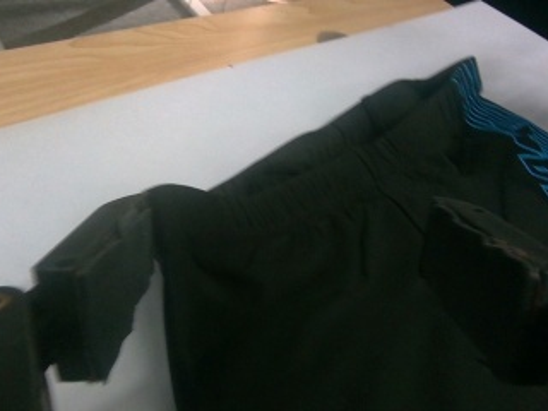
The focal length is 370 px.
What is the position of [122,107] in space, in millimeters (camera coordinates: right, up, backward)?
(-93, 60, -223)

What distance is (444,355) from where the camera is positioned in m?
0.168

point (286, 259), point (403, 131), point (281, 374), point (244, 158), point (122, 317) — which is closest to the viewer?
point (122, 317)

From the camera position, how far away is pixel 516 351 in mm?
69

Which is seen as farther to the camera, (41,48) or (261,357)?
(41,48)

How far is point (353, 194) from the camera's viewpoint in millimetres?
215

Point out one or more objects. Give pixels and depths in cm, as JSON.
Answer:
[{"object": "dark shorts", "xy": [334, 223], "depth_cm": 19.8}]

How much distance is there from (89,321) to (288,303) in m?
0.112

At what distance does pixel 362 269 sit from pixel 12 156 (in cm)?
18.6

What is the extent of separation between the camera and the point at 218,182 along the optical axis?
8.12 inches

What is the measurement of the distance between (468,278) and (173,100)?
207 millimetres

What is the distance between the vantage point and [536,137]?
0.293 metres

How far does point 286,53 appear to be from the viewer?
0.990ft

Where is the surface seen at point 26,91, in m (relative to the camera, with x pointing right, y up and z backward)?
(-0.165, 0.076, -0.238)

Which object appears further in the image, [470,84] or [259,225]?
[470,84]

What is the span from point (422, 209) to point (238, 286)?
0.120 m

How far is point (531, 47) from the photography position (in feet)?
1.423

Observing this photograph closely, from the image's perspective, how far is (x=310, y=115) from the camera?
26.2 centimetres
